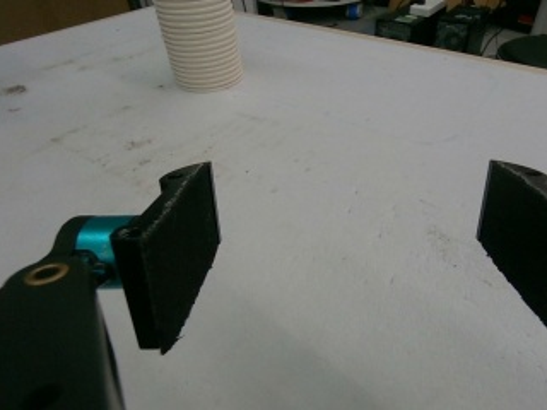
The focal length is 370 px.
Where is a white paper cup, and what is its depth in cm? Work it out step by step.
Location: (195, 21)
Edges: (166, 48), (234, 37)
Apparent size = √((234 - 166)² + (48 - 37)²) = 69 px
True size ≈ 6.6 cm
Distance from the camera = focal length × true size / apparent size = 370 × 6.6 / 69 = 35.4 cm
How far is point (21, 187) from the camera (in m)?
0.265
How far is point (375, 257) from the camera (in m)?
0.208
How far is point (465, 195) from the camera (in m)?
0.245
